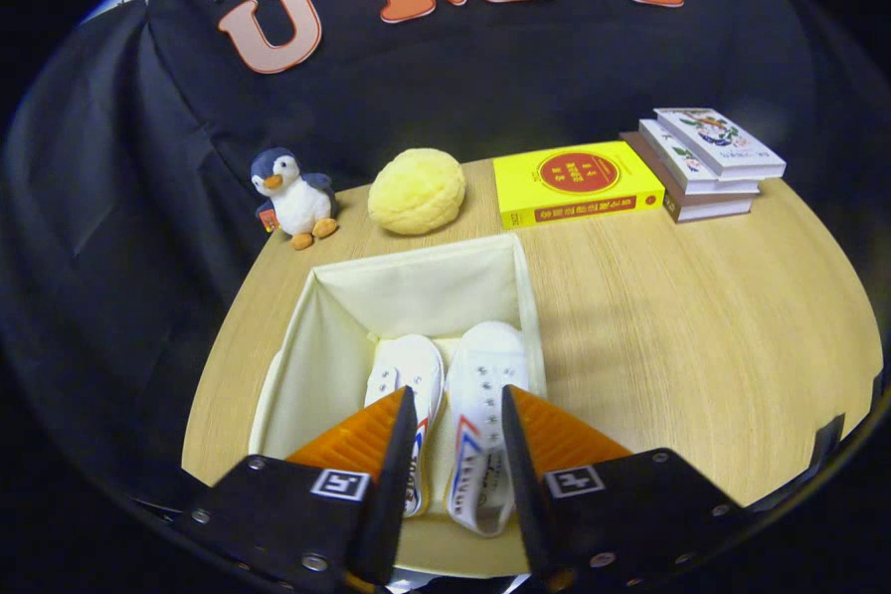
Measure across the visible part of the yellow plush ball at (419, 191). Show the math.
Actual size ≈ 15.4 cm
Edge pixels: (369, 191), (464, 191)
Size in pixels = 464 − 369 = 95 px
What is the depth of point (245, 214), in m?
0.976
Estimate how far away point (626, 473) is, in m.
0.060
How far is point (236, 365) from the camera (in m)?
0.441
